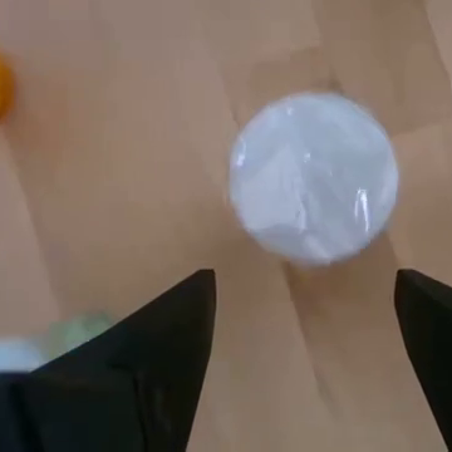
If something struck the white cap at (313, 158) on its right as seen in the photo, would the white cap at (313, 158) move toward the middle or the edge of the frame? the middle
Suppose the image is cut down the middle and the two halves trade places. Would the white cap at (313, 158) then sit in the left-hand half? yes
